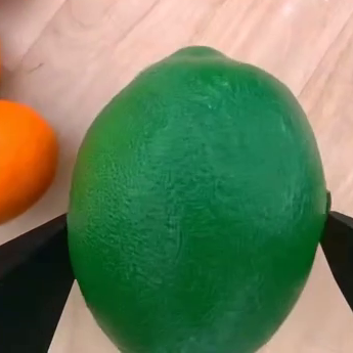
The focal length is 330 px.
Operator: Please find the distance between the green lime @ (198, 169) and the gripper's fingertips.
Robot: 4.3cm
